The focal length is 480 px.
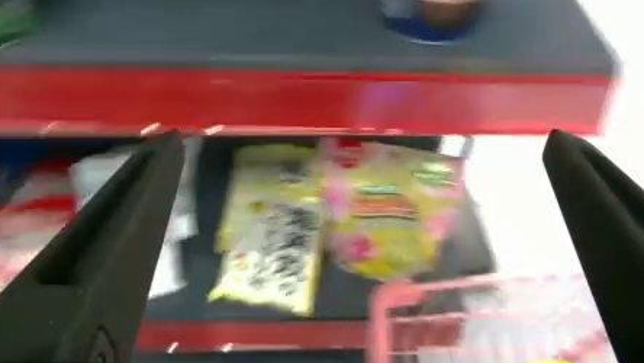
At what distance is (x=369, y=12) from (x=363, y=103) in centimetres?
7.5

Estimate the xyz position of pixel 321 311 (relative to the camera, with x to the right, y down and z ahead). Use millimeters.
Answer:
(0, 170, 633)

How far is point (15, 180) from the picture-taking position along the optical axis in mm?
743

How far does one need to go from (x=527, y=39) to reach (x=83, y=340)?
12.55 inches

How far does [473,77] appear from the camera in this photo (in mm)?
303

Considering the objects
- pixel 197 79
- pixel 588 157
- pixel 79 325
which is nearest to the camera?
pixel 79 325

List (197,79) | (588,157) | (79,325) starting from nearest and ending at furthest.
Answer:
(79,325) < (588,157) < (197,79)

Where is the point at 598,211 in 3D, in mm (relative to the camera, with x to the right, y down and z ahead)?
(57, 6, 98)

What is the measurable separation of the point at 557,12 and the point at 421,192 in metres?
0.26

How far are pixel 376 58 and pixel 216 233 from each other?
1.541ft

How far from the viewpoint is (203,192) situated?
2.441 ft

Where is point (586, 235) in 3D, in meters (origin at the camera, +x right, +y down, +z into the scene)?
(0.058, 0.012, 0.104)

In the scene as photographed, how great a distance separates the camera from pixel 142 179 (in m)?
0.10

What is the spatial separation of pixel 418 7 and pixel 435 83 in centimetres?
4.9

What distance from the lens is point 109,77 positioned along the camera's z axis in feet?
0.98

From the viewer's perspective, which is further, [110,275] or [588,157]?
[588,157]

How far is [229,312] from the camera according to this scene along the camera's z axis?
0.64 meters

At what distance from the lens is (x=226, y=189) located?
75.0 centimetres

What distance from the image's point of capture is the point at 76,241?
87mm

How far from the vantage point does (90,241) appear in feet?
0.29

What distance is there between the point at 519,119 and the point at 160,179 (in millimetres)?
274

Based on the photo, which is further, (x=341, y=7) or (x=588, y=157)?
(x=341, y=7)
